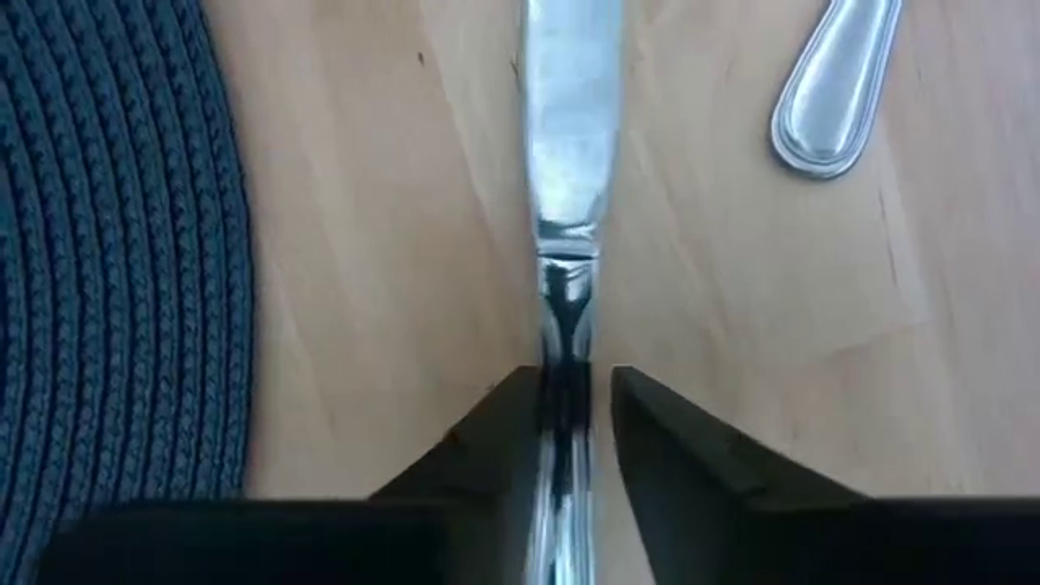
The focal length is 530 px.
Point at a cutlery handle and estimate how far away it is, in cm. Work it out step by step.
Pixel: (824, 112)
Edge pixels: (795, 68), (877, 95)
Size in the image = sqrt((877 - 795)^2 + (95 - 68)^2) = 86 px
True size ≈ 1.8 cm
Depth = focal length * true size / size in the image = 530 * 1.8 / 86 = 11.1 cm
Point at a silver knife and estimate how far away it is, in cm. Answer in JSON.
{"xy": [572, 26], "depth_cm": 10.4}
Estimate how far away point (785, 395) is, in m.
0.112
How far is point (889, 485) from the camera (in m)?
0.114
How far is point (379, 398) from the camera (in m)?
0.109
